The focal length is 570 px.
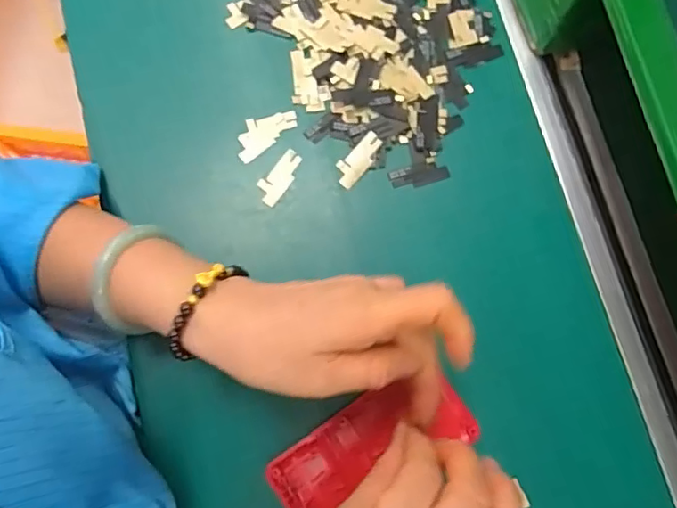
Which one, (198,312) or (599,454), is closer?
(198,312)

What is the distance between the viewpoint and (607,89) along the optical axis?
40.9cm

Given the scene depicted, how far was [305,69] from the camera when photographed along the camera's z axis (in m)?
0.391

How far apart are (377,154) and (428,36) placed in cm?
9.5

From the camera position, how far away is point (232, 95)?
395 millimetres

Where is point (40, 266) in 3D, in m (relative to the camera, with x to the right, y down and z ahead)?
(-0.165, 0.007, 0.313)

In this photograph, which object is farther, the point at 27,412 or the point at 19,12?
the point at 19,12

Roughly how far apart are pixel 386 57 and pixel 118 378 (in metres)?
0.278

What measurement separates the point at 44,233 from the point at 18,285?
0.033 meters

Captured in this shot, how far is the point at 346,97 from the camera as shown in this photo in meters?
0.386

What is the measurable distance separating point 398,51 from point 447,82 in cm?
4.1

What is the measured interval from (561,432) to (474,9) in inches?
16.15

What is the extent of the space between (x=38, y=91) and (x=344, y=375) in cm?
125.7

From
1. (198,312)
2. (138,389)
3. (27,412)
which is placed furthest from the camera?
(138,389)

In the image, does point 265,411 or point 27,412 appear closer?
point 27,412

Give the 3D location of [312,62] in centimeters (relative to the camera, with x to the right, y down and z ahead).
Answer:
(-1.8, -13.2, 39.1)

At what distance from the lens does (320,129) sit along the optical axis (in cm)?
38.7

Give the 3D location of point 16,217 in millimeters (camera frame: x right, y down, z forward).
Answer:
(-172, -19, 303)

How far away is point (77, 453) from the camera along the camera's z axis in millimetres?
251

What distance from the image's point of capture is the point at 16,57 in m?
1.181

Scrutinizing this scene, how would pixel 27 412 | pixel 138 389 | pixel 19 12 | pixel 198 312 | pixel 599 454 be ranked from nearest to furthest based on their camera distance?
pixel 27 412
pixel 198 312
pixel 138 389
pixel 599 454
pixel 19 12

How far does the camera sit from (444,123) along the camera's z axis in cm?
38.8

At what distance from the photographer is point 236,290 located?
11.30 inches
